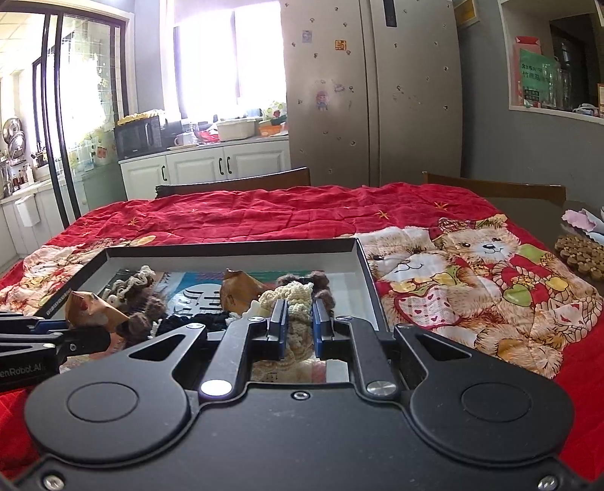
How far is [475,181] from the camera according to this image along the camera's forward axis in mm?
640

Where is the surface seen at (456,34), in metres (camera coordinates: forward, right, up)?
(1.011, 0.816, 1.057)

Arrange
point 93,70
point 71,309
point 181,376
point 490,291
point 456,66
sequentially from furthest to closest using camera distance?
point 93,70
point 456,66
point 490,291
point 71,309
point 181,376

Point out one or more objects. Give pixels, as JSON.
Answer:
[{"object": "cream crochet scrunchie", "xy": [291, 298]}]

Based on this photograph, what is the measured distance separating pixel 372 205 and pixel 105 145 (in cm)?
223.8

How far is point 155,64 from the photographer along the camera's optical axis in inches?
72.17

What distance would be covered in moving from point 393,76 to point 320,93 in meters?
0.38

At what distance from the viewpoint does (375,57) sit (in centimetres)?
112.6

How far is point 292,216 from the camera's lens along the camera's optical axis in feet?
1.51

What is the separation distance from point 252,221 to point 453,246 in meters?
0.31

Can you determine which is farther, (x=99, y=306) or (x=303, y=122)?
(x=303, y=122)

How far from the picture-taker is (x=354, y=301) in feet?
0.81

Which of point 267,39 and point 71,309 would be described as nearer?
point 71,309

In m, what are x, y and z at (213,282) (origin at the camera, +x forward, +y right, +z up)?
(0.287, -0.092, -0.048)

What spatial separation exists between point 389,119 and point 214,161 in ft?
3.73

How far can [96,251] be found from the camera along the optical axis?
39.2 cm

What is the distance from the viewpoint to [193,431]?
0.134ft

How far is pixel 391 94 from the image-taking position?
3.933 ft
